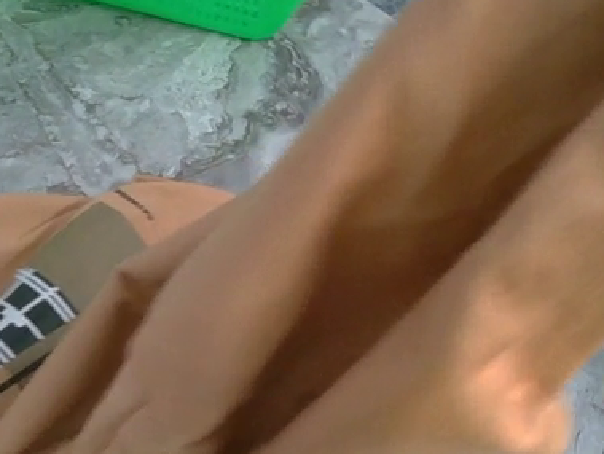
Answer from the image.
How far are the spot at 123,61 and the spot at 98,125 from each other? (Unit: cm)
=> 6.8 centimeters
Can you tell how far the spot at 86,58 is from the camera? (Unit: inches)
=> 16.8 inches
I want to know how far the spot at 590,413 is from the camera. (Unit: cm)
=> 41.3 centimeters
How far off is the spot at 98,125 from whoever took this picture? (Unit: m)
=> 0.394 meters
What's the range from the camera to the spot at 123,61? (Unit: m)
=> 0.438 meters
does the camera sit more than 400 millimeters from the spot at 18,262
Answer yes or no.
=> no
